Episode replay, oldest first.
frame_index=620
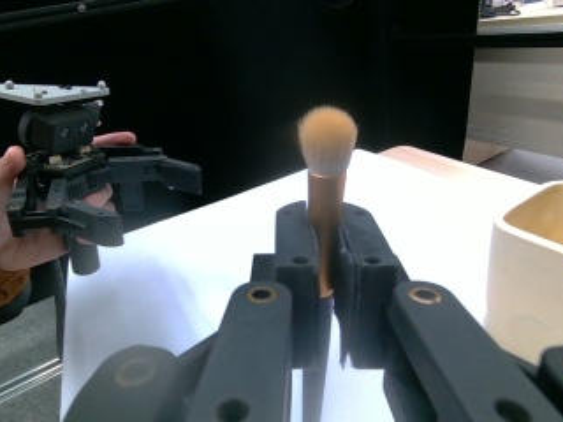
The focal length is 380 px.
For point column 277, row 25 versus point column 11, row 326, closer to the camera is point column 277, row 25.
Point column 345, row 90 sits 5 feet from the camera.
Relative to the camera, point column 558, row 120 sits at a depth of 4 feet.
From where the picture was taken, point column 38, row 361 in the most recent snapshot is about 4 feet away.
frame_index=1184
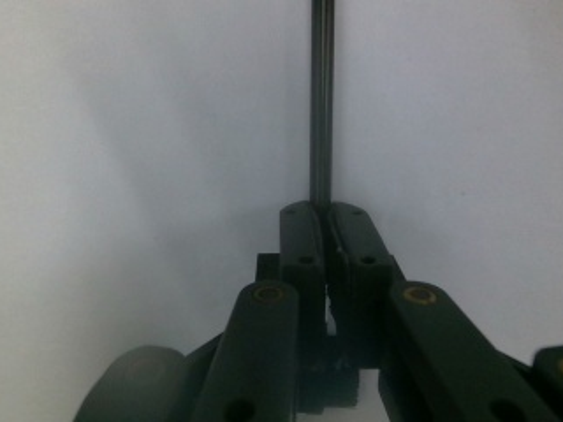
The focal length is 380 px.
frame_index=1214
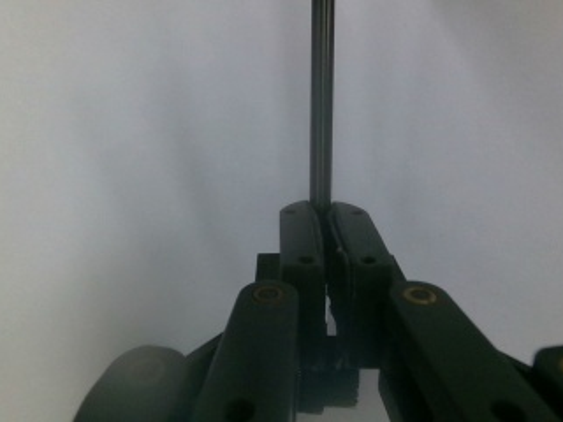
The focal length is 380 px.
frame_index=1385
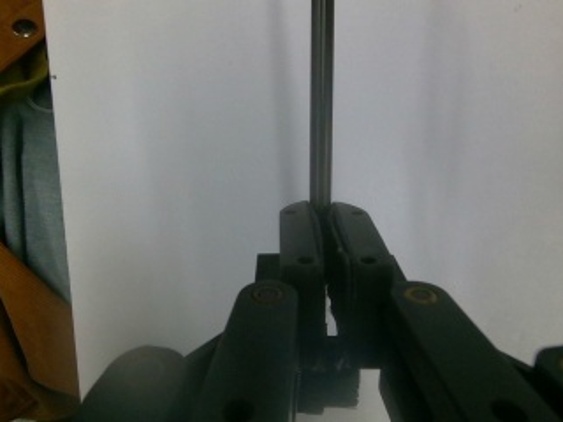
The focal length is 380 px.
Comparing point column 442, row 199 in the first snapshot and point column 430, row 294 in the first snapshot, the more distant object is point column 442, row 199 in the first snapshot.
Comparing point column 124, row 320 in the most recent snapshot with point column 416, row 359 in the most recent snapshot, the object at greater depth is point column 124, row 320 in the most recent snapshot.
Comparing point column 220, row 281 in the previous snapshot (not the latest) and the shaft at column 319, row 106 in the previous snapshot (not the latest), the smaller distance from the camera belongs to the shaft at column 319, row 106 in the previous snapshot (not the latest).
